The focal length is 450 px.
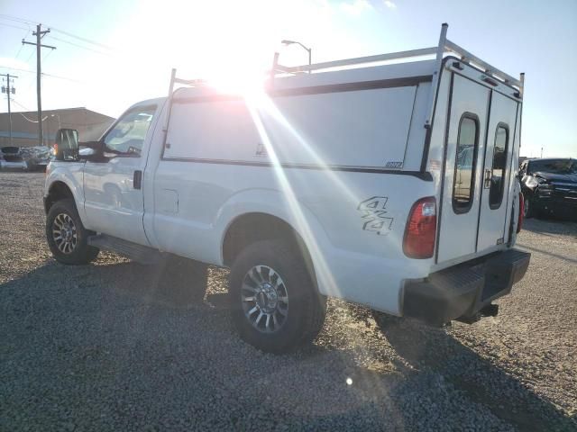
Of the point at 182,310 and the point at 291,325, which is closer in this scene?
the point at 291,325

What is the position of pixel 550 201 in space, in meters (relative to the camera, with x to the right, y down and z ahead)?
(7.05, -0.40, 12.12)

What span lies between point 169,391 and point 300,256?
52.1 inches

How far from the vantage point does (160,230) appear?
453 cm

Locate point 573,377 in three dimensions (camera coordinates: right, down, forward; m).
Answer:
(2.19, 1.24, 3.46)

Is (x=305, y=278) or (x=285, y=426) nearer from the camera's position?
(x=285, y=426)

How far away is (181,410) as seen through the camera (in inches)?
109

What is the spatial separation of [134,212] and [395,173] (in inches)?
117

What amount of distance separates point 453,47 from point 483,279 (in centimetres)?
166

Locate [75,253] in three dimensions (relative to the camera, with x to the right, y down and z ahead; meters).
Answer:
(-2.73, 0.48, 5.77)

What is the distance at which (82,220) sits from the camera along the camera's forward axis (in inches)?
220

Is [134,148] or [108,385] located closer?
[108,385]

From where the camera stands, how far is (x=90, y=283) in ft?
17.2

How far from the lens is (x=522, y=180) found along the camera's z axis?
42.8 ft

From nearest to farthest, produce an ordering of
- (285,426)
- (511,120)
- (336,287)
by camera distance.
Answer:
(285,426) < (336,287) < (511,120)

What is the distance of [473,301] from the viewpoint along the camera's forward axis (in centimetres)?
318

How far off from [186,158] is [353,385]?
2.53 metres

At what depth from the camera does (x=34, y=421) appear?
2609 mm

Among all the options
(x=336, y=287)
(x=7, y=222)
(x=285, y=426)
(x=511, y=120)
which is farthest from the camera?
(x=7, y=222)

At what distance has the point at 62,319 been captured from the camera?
4.13 meters

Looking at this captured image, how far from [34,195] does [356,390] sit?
13317 mm

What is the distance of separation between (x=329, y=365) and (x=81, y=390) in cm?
174

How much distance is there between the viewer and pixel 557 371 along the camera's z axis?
3551 millimetres
